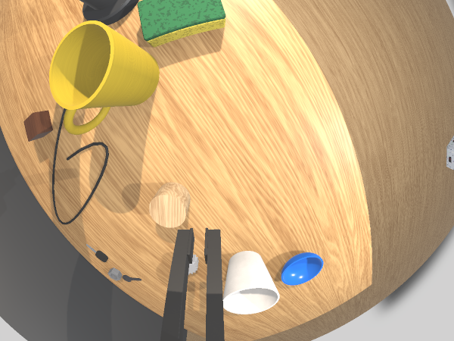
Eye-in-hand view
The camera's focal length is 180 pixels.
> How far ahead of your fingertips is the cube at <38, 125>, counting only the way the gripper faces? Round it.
Approx. 11 cm.
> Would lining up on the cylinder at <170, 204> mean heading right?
No
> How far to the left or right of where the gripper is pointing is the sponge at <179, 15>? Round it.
Should be 3 cm to the left.
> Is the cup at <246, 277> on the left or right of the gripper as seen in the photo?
Hmm, right.
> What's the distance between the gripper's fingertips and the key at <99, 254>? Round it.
It's 31 cm.
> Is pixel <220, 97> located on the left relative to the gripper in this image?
No
